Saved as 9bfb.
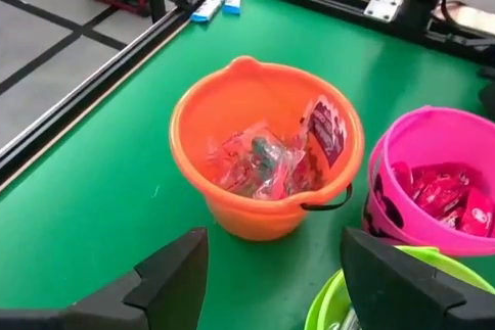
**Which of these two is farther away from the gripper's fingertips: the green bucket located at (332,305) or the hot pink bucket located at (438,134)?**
hot pink bucket

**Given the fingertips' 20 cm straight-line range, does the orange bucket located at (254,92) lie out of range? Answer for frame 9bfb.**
yes

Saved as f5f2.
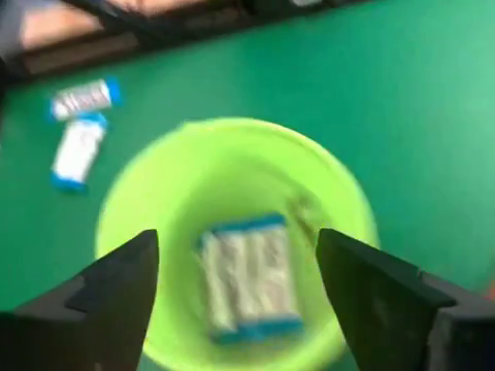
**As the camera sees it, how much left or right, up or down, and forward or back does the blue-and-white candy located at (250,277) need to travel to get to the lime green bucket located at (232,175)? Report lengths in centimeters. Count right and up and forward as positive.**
-1.4, 7.8, -0.4

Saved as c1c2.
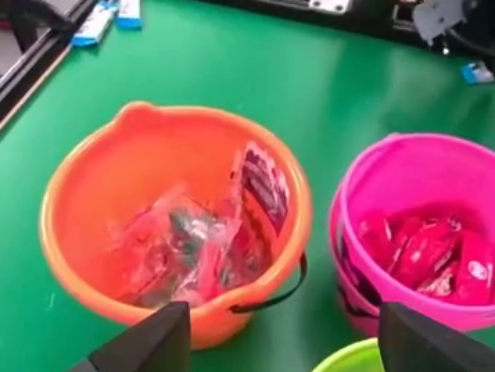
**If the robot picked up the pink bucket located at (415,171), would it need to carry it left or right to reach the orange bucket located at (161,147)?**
left

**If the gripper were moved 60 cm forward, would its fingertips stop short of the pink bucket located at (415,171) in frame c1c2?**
no

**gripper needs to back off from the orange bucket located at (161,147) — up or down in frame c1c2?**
down

